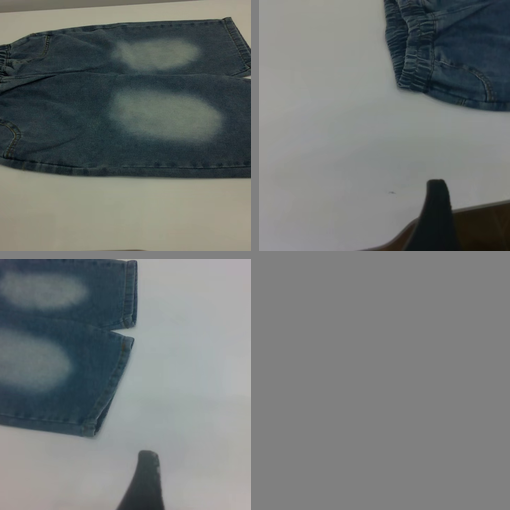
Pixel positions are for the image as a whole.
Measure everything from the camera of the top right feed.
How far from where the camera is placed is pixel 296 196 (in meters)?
0.406

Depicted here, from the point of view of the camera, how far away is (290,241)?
0.375m

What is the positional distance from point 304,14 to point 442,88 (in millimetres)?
285

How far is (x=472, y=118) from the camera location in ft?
1.451

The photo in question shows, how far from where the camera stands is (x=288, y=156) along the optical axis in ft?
1.436

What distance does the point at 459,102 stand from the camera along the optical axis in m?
0.449

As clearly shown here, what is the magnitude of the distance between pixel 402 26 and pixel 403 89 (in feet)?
0.334

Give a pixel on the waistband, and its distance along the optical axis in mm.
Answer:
[414, 57], 468 mm

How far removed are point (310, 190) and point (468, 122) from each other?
0.228 meters

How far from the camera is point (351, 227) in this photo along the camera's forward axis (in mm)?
377

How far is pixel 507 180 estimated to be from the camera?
0.388 metres

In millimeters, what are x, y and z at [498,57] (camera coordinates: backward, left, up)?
(-468, -168, 100)

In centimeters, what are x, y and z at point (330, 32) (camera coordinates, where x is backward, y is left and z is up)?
(-54.7, 8.9, 15.5)

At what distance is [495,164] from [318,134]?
0.240 meters

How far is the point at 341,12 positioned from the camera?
1.879ft
